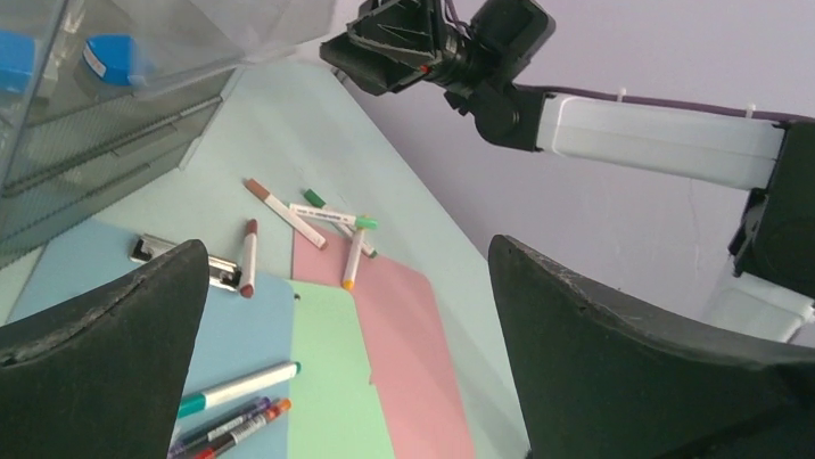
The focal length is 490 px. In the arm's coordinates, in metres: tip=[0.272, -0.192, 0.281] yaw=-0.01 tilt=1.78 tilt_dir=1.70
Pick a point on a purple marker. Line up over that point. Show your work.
Purple marker: at (229, 421)
Going straight down, the gripper lands: below the image
Error right in the image ≈ 0.069 m
Error up in the image ≈ 0.080 m
Image right, in the arm's axes = (cos(yaw), sin(yaw)) = (cos(-0.01), sin(-0.01)) = (1.000, -0.010)
Image up, in the arm's axes = (-sin(yaw), cos(yaw)) = (0.010, 1.000)
Move = error right × image right + error up × image up = 0.069 × (1.000, -0.010) + 0.080 × (0.010, 1.000) = (0.070, 0.079) m
New position = tip + move = (0.272, -0.192) + (0.070, 0.079) = (0.342, -0.113) m
Length of the move = √(0.070² + 0.079²) = 0.106 m
Lined up already (within 0.02 m)? 0.106 ≥ 0.02, so no
